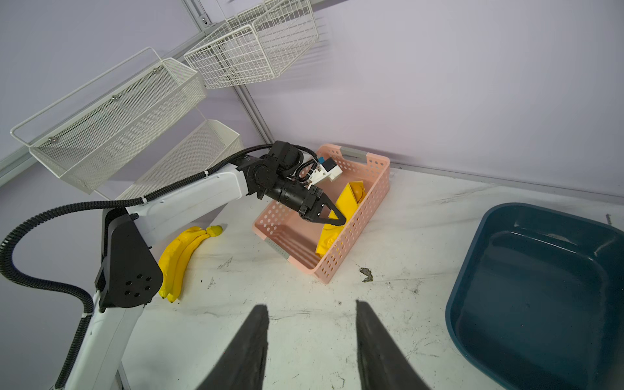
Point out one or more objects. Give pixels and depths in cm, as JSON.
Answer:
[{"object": "blue tub", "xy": [452, 296], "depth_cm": 30.6}, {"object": "paper napkin", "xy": [348, 202], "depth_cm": 51.9}, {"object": "pink basket", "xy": [351, 243], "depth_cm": 46.6}]

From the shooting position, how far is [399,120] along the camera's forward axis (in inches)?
20.03

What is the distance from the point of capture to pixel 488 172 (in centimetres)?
47.6

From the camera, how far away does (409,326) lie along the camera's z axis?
35.7cm

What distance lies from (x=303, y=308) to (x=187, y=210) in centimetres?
28.2

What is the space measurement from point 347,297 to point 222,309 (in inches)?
11.62

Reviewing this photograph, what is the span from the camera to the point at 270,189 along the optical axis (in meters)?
0.462

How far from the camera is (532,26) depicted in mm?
295

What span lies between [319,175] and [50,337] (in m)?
0.754

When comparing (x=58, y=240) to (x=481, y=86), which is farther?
(x=58, y=240)

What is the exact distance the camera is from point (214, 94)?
71.0cm

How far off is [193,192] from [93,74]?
0.419m

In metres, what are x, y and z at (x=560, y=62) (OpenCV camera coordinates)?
(0.352, -0.164, 0.303)

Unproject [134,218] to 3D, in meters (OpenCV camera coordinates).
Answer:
(-0.238, 0.039, 0.300)

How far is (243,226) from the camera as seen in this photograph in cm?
65.7

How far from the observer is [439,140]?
488 millimetres

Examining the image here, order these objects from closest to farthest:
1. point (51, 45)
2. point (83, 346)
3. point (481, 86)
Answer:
point (83, 346) < point (481, 86) < point (51, 45)

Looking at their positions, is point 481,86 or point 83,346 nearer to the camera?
point 83,346
